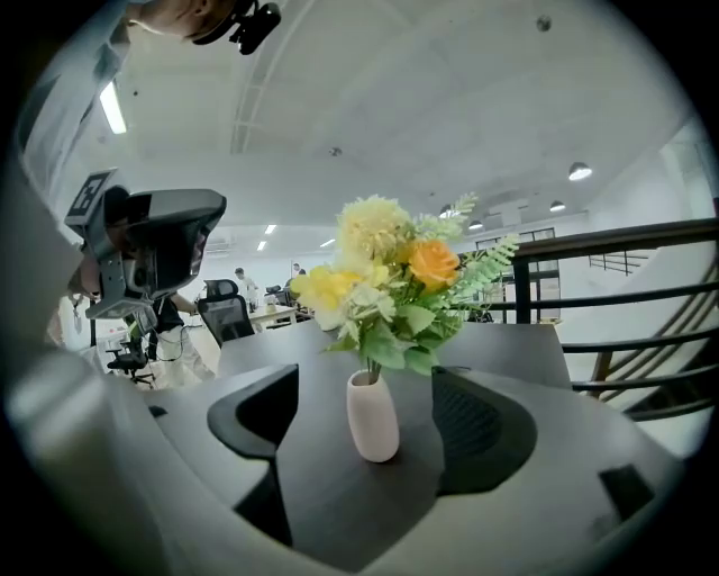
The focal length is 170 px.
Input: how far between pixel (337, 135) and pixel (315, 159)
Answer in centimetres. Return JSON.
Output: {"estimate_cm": 72.3}
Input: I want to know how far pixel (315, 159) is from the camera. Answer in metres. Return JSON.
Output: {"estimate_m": 2.975}
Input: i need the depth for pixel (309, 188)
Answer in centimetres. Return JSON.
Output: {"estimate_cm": 303.6}
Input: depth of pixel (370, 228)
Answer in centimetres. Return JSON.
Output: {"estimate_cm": 12.3}
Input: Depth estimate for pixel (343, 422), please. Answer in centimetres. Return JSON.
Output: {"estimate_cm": 25.1}
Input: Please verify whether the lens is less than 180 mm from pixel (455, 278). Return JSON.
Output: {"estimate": true}
